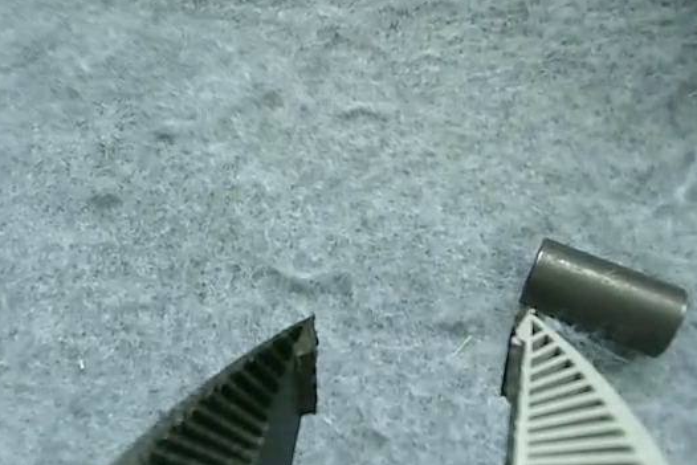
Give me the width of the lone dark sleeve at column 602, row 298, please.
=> approx. 0.017 meters
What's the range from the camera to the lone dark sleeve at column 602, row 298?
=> approx. 0.140 meters
